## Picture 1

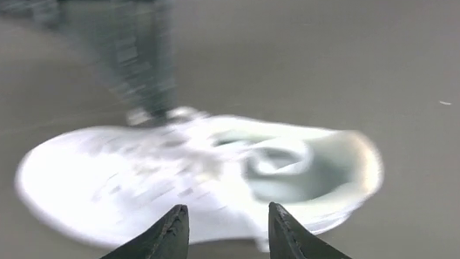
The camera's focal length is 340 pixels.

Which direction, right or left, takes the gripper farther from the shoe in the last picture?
right

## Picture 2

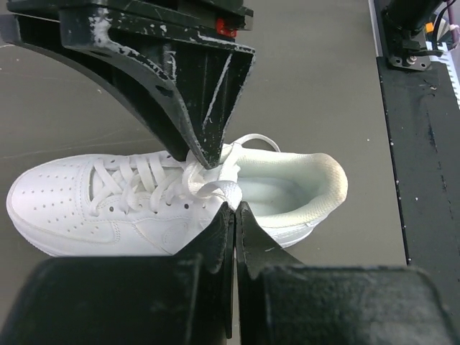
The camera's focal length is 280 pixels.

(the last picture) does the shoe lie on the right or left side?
left

